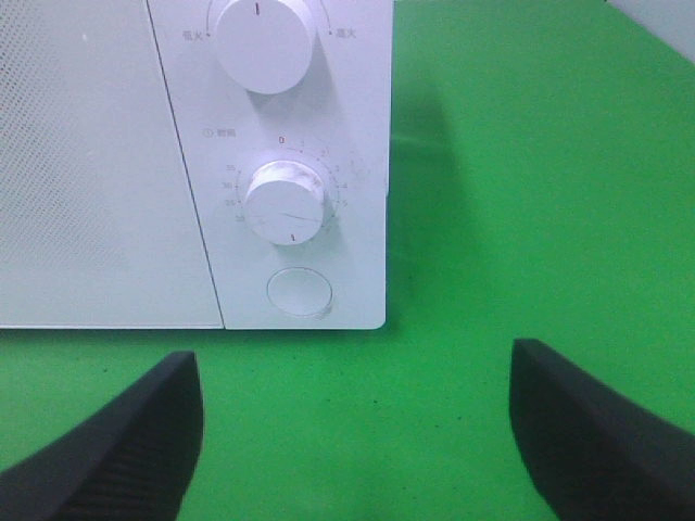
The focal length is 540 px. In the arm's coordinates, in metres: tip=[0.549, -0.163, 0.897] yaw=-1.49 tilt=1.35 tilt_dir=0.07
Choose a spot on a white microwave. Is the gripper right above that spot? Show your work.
White microwave: at (98, 164)
Spot straight below the gripper: below the picture
Error right in the picture ≈ -0.111 m
Error up in the picture ≈ 0.149 m
Picture right, in the arm's axes = (cos(yaw), sin(yaw)) = (cos(-1.49), sin(-1.49)) = (0.081, -0.997)
Picture up, in the arm's axes = (-sin(yaw), cos(yaw)) = (0.997, 0.081)
Move = error right × picture right + error up × picture up = -0.111 × (0.081, -0.997) + 0.149 × (0.997, 0.081) = (0.140, 0.123) m
Goal = tip + move = (0.549, -0.163) + (0.140, 0.123) = (0.689, -0.040) m
Length of the move = √(0.140² + 0.123²) = 0.186 m
Lined up (within 0.02 m)? 0.186 ≥ 0.02, so no
